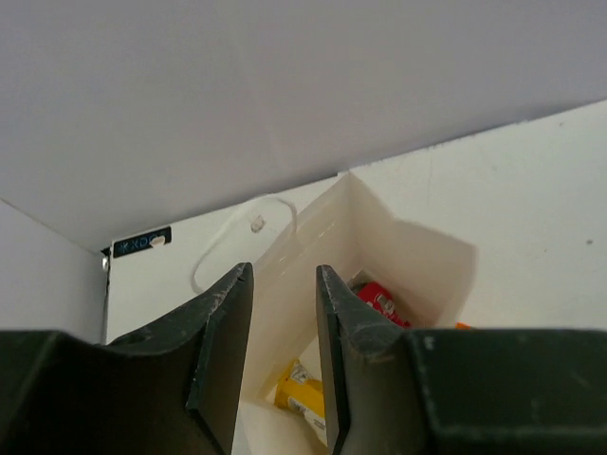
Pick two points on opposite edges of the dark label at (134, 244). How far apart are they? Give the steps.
Actual span: about 11.1 cm
Edge pixels: (113, 250), (171, 234)
Apparent span = sqrt((171 - 113)^2 + (250 - 234)^2) = 60 px
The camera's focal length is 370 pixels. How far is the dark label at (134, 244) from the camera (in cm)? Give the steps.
Depth = focal length * actual span / apparent span = 370 * 11.1 / 60 = 68.5 cm
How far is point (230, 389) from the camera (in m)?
0.10
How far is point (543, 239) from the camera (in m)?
0.51
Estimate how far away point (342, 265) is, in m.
0.43
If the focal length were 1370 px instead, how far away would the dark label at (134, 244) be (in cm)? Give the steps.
Depth = focal length * actual span / apparent span = 1370 * 11.1 / 60 = 253.4 cm
